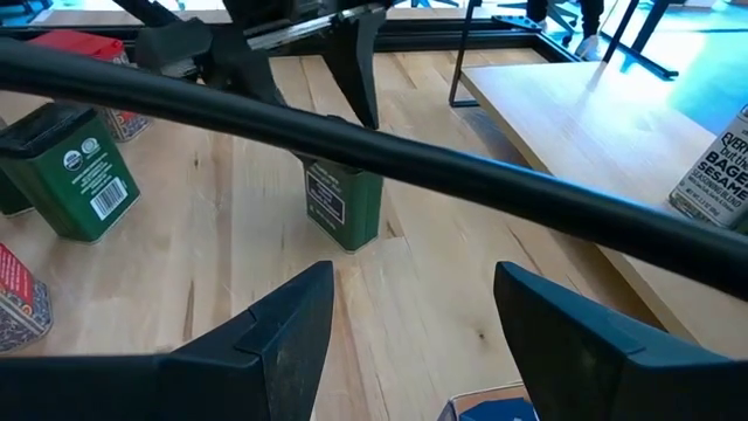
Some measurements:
Seen from the wrist camera, the black bar at (692,249) is offset from the fingertips by 1 inch right.
Right now, the red lid is 14 inches from the gripper tips.
